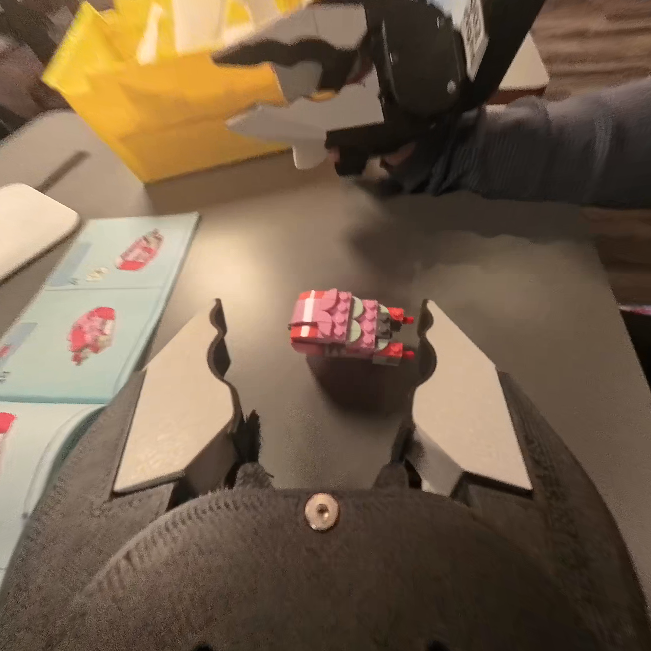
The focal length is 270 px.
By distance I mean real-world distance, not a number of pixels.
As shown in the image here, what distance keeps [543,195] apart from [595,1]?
393.5cm

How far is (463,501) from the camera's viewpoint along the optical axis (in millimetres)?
62

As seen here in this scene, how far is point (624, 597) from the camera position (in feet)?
0.14

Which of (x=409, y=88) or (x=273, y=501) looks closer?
(x=273, y=501)

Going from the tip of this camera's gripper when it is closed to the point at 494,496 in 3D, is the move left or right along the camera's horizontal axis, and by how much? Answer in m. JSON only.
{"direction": "right", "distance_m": 0.035}

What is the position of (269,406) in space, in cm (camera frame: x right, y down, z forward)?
(-3.6, 5.2, 17.6)

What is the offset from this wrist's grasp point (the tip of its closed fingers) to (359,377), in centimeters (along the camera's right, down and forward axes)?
(2.2, 5.0, 2.8)

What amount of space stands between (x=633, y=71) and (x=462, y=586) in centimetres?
297.0

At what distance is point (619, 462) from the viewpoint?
0.471ft

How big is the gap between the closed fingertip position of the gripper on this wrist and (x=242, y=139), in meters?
0.26

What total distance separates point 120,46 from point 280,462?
533 millimetres

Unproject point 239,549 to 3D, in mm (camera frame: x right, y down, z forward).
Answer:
(-14, 37, 45)

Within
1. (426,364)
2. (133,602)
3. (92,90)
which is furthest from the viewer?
(92,90)

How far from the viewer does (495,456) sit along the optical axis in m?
0.06

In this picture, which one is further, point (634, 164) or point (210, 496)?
point (634, 164)

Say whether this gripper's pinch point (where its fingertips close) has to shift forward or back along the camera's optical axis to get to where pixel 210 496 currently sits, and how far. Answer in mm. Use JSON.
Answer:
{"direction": "back", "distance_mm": 100}

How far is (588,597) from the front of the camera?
4.4 centimetres

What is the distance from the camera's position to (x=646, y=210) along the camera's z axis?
1.12 metres

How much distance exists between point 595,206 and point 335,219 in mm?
230

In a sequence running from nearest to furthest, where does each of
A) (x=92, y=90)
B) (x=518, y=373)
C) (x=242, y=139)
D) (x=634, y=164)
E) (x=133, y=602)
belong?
(x=133, y=602) < (x=518, y=373) < (x=634, y=164) < (x=92, y=90) < (x=242, y=139)

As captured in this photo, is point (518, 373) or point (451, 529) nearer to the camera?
point (451, 529)

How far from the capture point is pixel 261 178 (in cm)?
30.8

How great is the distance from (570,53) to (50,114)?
9.785 feet

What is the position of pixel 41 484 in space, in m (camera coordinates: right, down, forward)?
(-0.142, 0.079, 0.137)

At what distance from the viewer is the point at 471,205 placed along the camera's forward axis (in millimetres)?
254

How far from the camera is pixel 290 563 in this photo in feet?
0.14

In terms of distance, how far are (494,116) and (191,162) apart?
1.003 feet
